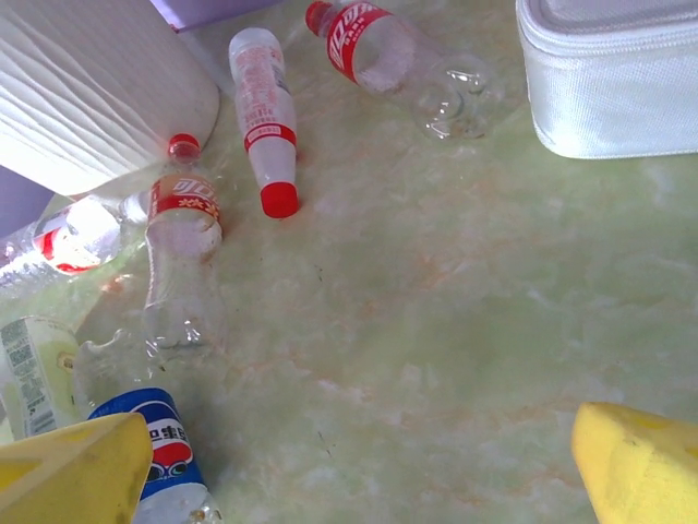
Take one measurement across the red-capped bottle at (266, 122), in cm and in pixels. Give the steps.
Real size ≈ 5.1 cm
Edges: (239, 127), (295, 118)
Size in the image = √((295 - 239)² + (127 - 118)²) = 57 px
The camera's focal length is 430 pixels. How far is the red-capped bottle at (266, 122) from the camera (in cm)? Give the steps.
Depth = focal length · real size / size in the image = 430 · 5.1 / 57 = 38.5 cm
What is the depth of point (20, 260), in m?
0.44
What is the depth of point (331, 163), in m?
0.38
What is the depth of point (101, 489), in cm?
7.9
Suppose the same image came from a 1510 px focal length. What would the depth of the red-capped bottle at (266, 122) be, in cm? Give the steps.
Depth = focal length · real size / size in the image = 1510 · 5.1 / 57 = 135.1 cm
